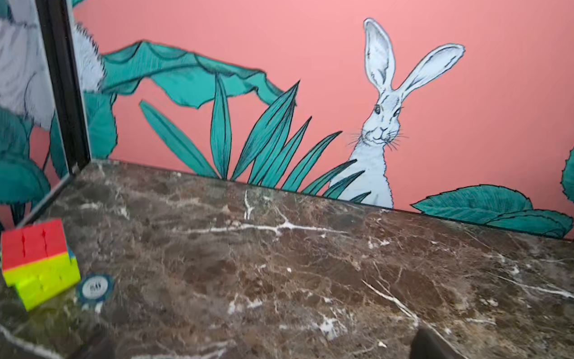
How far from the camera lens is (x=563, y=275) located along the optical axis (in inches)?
21.98

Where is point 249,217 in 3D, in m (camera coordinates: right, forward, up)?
(-0.064, 0.490, -0.057)

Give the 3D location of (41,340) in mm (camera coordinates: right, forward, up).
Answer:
(-240, 277, -147)

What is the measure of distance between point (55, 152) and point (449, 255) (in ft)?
2.251

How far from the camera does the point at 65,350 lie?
0.908 ft

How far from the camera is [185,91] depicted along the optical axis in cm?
49.5

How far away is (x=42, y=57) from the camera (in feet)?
1.374

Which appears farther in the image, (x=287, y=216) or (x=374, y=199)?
(x=374, y=199)

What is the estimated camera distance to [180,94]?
1.630 feet

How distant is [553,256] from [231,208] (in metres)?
0.588

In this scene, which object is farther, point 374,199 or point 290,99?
point 374,199

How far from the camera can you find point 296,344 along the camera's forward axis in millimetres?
343

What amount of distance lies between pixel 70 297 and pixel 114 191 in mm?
180

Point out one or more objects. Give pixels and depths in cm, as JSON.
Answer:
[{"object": "red-and-yellow puzzle cube", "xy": [38, 261], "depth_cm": 28.1}, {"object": "small round chip", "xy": [94, 286], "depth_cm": 33.2}]

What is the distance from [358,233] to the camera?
1.712ft

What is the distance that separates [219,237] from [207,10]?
315 mm

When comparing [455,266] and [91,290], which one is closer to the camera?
[91,290]

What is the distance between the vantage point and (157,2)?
16.77 inches
